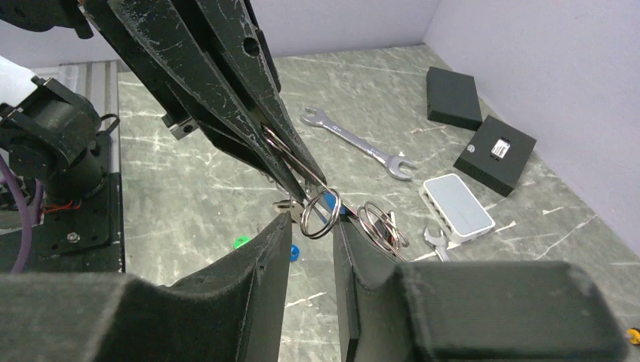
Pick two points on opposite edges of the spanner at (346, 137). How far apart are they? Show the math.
Physical size ≈ 19.0 cm
Opposite edges: (306, 114), (398, 167)
Apparent size = √((398 - 306)² + (167 - 114)²) = 106 px
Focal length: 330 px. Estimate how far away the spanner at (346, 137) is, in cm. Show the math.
Depth = focal length × physical size / apparent size = 330 × 19.0 / 106 = 59.2 cm
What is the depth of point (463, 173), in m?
0.561
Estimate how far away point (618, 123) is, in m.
0.499
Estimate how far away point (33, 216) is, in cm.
38.6
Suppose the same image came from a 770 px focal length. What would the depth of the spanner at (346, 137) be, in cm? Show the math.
Depth = focal length × physical size / apparent size = 770 × 19.0 / 106 = 138.0 cm
